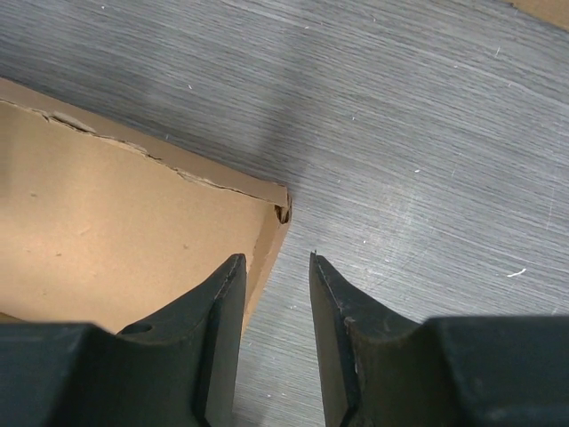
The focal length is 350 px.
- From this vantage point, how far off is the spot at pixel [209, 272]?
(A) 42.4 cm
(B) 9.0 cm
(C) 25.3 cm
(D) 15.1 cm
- (C)
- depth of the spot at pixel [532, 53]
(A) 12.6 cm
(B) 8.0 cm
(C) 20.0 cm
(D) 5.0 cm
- (C)
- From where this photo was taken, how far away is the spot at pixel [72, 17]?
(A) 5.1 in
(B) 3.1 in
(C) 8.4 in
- (C)
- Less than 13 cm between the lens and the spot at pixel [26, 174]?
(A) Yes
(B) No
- (B)
